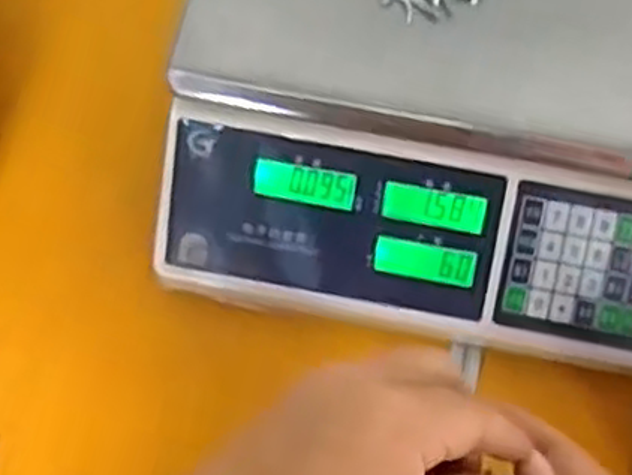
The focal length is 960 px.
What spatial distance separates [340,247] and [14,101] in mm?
248

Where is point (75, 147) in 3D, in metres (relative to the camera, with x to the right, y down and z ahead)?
(-0.152, -0.058, 0.630)

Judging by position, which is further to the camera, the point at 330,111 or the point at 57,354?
the point at 57,354

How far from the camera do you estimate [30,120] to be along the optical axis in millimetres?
635

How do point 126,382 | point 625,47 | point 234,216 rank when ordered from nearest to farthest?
point 625,47, point 234,216, point 126,382

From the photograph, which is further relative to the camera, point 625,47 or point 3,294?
point 3,294

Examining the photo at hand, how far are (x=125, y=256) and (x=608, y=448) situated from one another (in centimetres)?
31.7

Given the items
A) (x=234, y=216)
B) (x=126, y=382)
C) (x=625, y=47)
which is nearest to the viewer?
(x=625, y=47)

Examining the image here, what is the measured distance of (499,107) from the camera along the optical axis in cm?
50.5

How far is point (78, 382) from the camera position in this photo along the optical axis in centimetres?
60.0

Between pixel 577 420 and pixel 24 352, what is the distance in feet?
1.087

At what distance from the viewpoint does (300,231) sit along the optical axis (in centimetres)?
54.8

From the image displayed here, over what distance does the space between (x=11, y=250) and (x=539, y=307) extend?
328mm

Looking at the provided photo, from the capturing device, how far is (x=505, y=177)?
1.680 ft

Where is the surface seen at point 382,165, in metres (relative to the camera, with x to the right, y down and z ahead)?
(0.037, -0.040, 0.526)

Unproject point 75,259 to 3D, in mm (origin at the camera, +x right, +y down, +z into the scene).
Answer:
(-149, 13, 618)

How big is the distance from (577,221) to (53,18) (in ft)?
1.192

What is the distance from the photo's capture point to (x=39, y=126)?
634 mm

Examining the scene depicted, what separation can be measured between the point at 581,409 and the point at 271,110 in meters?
0.243

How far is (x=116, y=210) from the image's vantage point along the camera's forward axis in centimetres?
62.5

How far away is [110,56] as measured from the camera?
0.634 metres

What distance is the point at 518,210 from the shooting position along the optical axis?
51.5 cm
